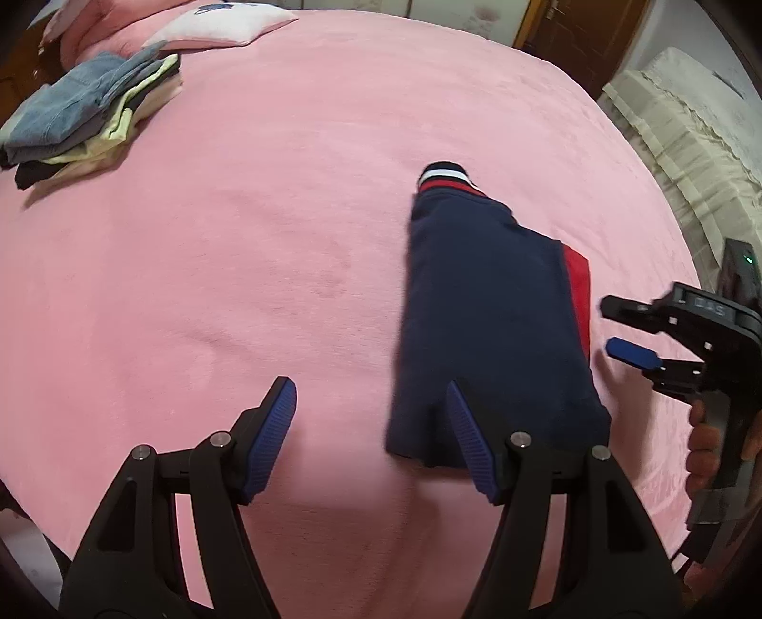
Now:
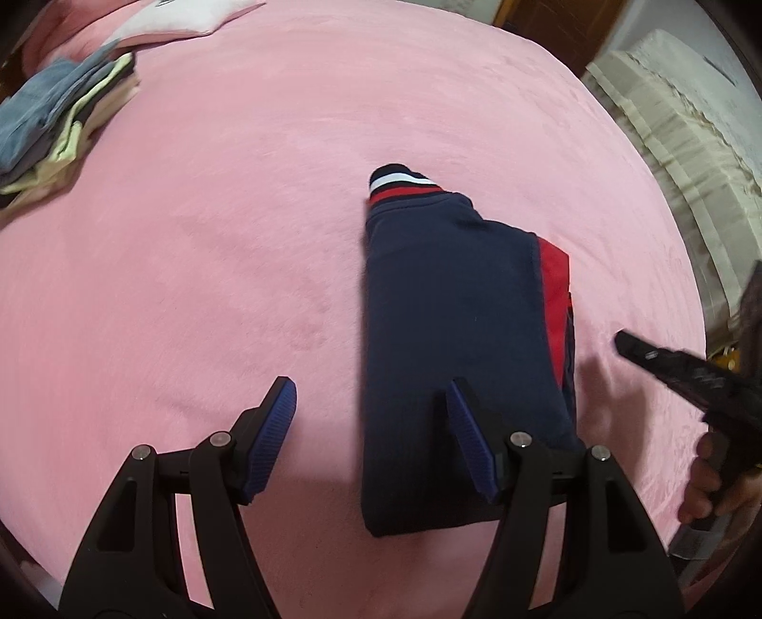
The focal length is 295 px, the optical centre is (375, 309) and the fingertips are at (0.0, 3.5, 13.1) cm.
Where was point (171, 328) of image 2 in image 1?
[212, 276]
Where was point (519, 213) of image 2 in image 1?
[520, 207]
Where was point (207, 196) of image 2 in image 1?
[251, 176]
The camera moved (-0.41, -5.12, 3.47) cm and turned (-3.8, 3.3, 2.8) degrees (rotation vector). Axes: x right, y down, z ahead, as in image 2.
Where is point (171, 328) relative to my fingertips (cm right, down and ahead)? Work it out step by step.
Same point in image 1: (212, 276)
Lens distortion: too large to triangulate
Depth ≈ 18.1 cm
Right of the camera ≈ -15.3 cm
Down from the camera ≈ 1.5 cm
From the fingertips = (right, down, depth) - fingertips = (-15.3, 1.5, 18.1) - (0.0, 3.5, 13.1) = (-15.3, -2.0, 5.0) cm
Would closing now pinch that exact spot? no
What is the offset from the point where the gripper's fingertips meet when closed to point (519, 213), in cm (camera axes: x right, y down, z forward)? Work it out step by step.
Same point in image 1: (520, 207)
Lens distortion: too large to triangulate
Depth ≈ 27.8 cm
Right of the camera ≈ 15.5 cm
Down from the camera ≈ -10.3 cm
From the fingertips = (right, down, depth) - fingertips = (15.5, -10.3, 27.8) - (0.0, 3.5, 13.1) = (15.5, -13.8, 14.7) cm
Would closing now pinch that exact spot? no
